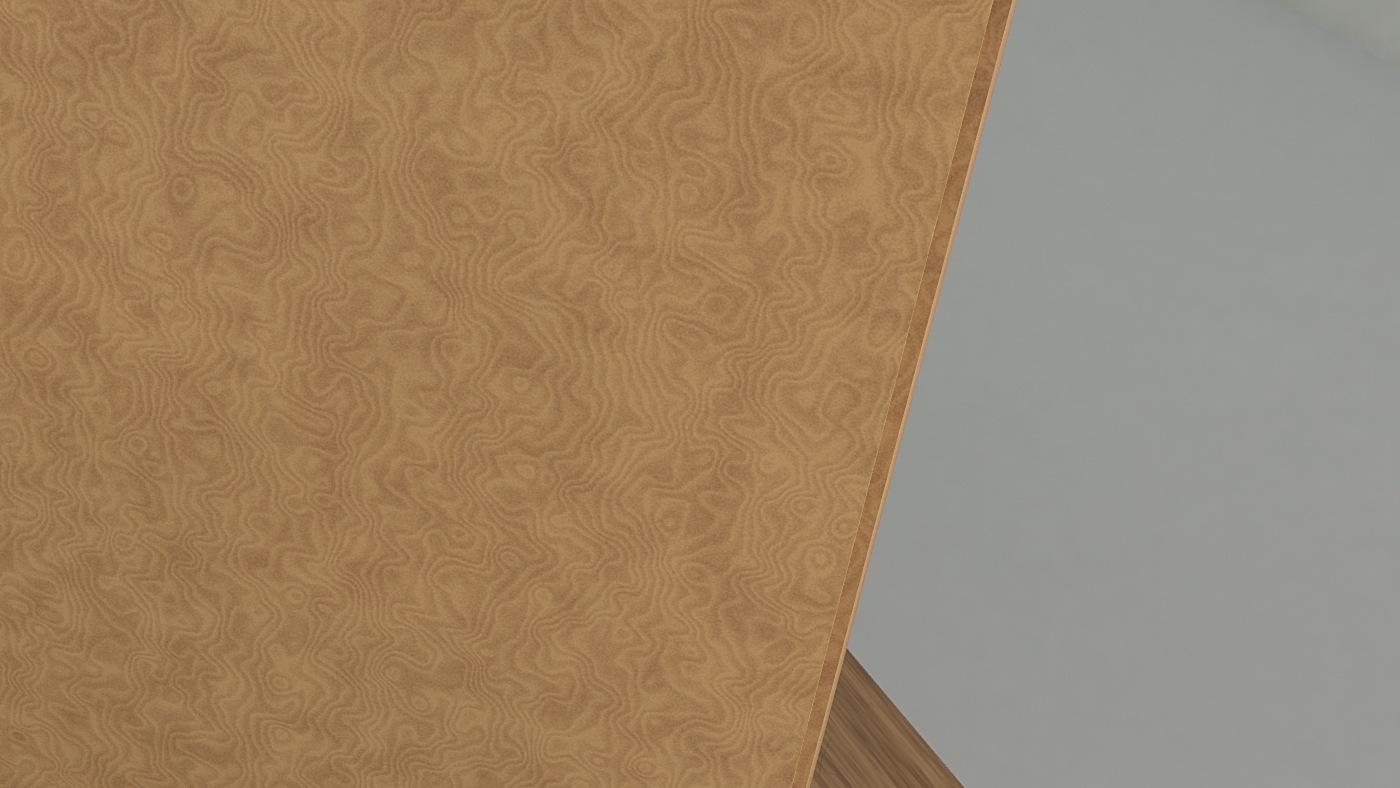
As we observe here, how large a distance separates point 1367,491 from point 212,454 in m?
2.196

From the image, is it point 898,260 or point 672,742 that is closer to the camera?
point 898,260

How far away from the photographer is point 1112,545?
2461 mm

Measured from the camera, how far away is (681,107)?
1.555ft

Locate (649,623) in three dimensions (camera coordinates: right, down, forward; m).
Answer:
(-0.012, 0.055, 0.565)

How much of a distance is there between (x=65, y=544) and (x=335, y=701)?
3.12 inches

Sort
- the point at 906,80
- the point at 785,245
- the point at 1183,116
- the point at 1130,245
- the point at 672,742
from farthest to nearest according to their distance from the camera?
the point at 1183,116, the point at 1130,245, the point at 672,742, the point at 785,245, the point at 906,80

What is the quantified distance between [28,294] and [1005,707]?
180.1 centimetres

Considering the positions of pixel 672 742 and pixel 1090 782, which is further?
pixel 1090 782

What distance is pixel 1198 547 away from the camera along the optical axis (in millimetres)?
2478

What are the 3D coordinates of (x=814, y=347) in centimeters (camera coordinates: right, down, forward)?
(2.4, -1.0, 50.3)

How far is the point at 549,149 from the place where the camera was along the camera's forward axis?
1.600 ft

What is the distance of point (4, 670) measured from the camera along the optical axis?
2.078 ft

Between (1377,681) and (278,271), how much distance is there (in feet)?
6.619

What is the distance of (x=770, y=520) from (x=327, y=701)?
0.472ft

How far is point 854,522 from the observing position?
53.0 cm

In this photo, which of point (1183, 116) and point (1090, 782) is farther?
point (1183, 116)

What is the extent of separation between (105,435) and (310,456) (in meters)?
0.053

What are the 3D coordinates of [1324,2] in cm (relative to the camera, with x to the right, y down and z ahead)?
(88.7, -55.6, 334.9)

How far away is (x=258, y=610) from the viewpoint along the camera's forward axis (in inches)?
23.42

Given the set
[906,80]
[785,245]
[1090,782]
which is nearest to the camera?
[906,80]

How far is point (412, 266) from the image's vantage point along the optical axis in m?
0.515

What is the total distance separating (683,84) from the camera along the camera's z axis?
470 millimetres
